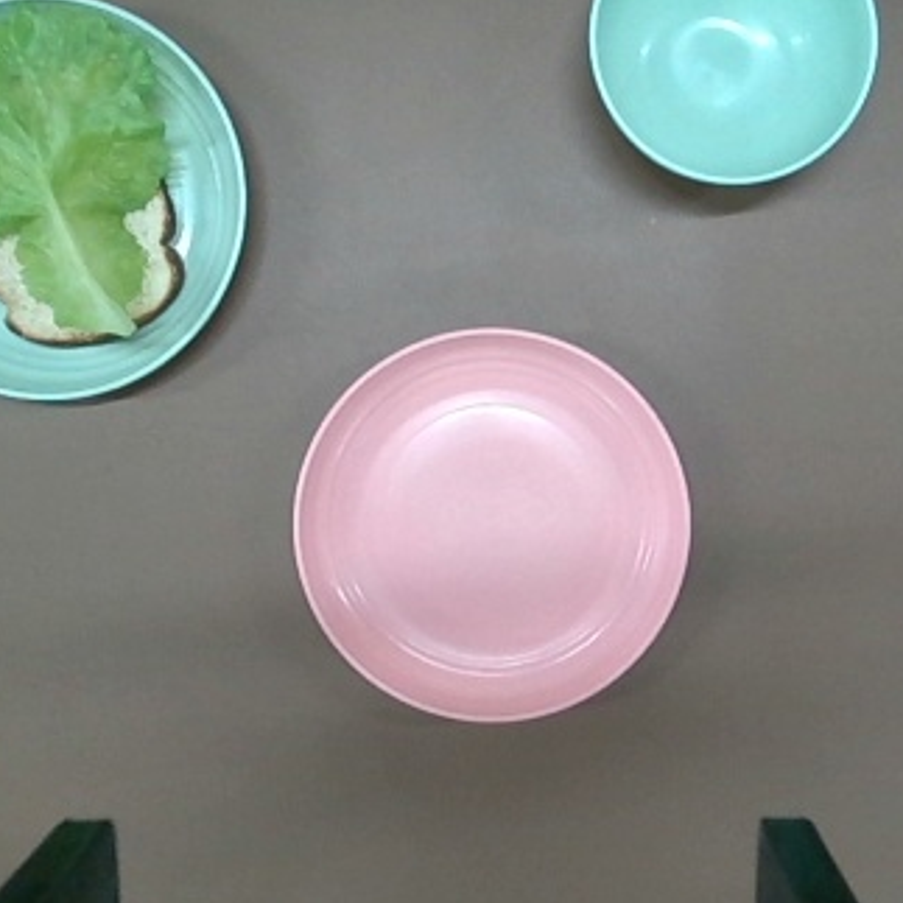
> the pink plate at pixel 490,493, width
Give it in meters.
About 0.199 m, judging by the image.
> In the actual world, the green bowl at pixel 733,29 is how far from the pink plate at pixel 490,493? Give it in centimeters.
I'd say 26.5 cm.
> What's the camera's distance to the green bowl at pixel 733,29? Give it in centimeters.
Close to 54.0 cm.
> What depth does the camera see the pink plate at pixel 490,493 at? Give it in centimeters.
About 56.5 cm from the camera.
